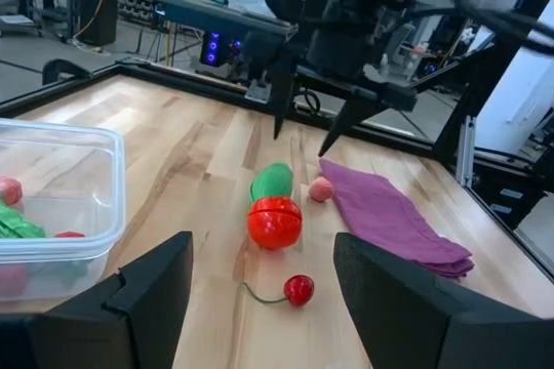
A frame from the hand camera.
Picture a shutter sliding up over the image from the bottom. Which gets covered first: the tupperware or the cherry near <7, 278>?

The cherry.

For the tupperware and the cherry near <7, 278> to be equally far from the camera by moving only the cherry near <7, 278>, should the cherry near <7, 278> go away from the camera or toward the camera?

Away from the camera.

Does the left side of the frame lie nearer to the tupperware than the right side does?

Yes.

To tow the tupperware toward the nearer side edge of the picture, do you pull it right?

No.

Discarding the one that sits higher in the picture, which of the cherry near <7, 278> or the tupperware is kept?

The cherry.

